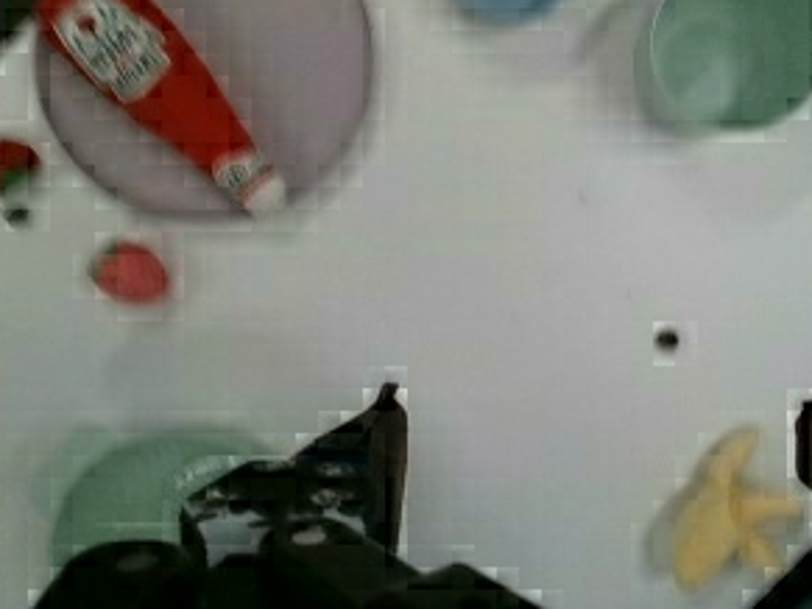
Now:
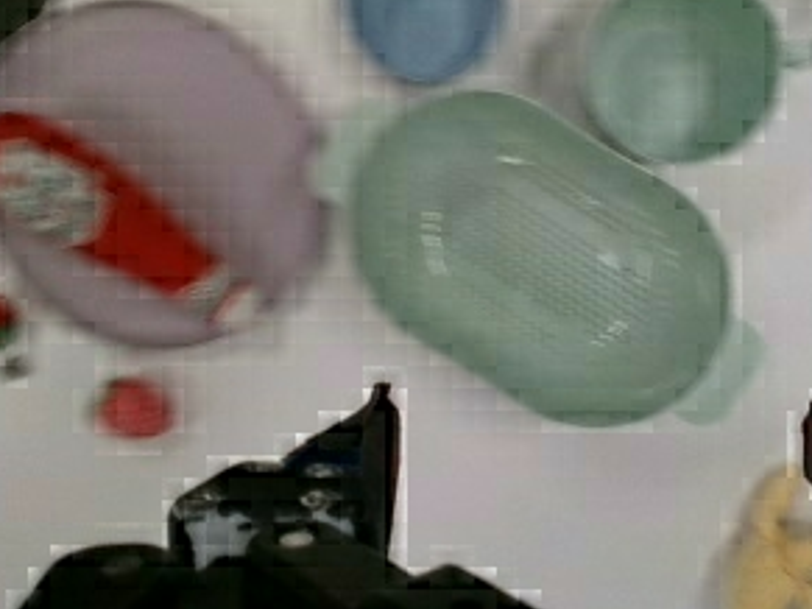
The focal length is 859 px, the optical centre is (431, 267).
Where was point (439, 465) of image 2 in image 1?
hidden
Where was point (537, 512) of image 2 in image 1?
hidden
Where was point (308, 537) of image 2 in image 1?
on the gripper
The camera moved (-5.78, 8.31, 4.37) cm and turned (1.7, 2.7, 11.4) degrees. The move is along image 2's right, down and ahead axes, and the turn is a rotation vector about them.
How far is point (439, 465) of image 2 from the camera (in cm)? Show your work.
Match in image 1: hidden, so can't triangulate
Depth ≈ 61.5 cm
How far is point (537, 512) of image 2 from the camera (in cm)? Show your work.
Match in image 1: hidden, so can't triangulate
Depth ≈ 62.0 cm
